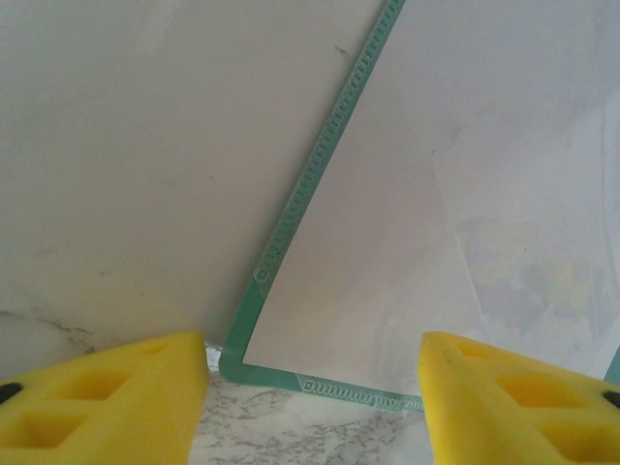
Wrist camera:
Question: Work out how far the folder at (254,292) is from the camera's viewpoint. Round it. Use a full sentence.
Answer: From the lens, the folder at (254,292) is about 4 in away.

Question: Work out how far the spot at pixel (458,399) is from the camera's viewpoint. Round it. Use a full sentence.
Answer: From the lens, the spot at pixel (458,399) is about 3 in away.

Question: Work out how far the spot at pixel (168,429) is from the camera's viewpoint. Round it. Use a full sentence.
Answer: From the lens, the spot at pixel (168,429) is about 3 in away.

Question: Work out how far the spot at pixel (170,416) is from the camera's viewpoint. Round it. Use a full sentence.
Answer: From the lens, the spot at pixel (170,416) is about 3 in away.

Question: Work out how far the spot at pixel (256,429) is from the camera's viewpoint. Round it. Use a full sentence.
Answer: From the lens, the spot at pixel (256,429) is about 4 in away.

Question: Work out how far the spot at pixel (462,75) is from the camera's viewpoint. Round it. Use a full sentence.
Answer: From the lens, the spot at pixel (462,75) is about 4 in away.

